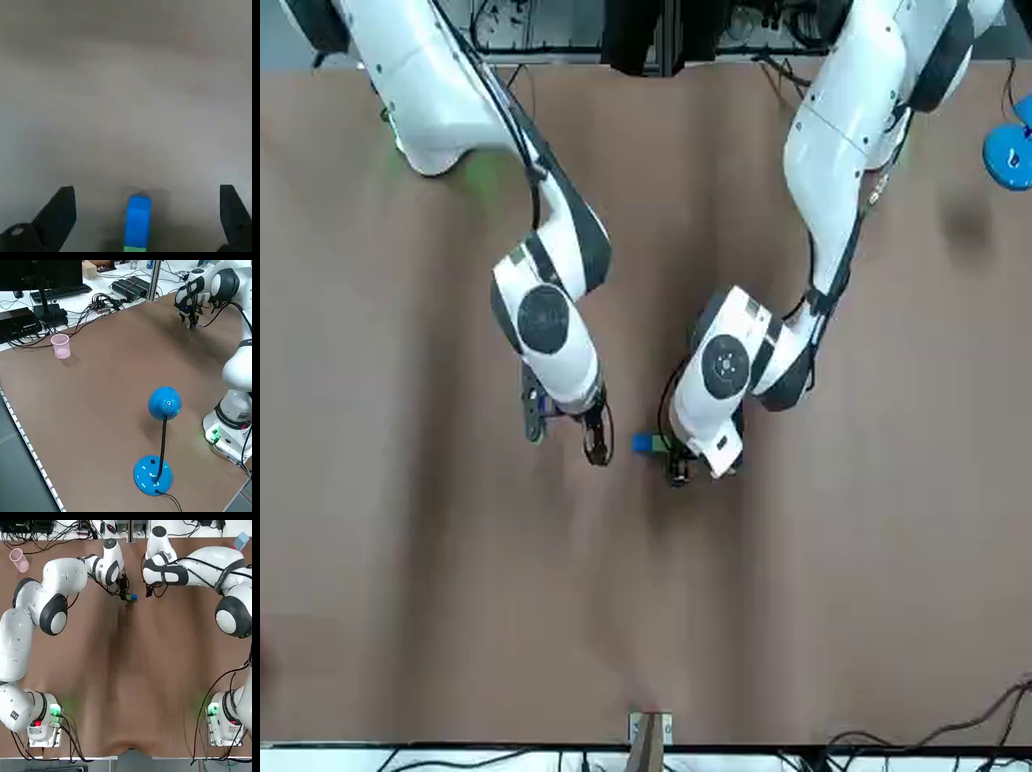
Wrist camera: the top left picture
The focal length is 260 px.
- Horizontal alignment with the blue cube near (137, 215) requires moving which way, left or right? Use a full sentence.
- To bring the tool in line with the blue cube near (137, 215), nudge it left.
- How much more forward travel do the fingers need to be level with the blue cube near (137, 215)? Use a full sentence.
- The remaining forward travel before the fingers are even with the blue cube near (137, 215) is 4.9 centimetres.
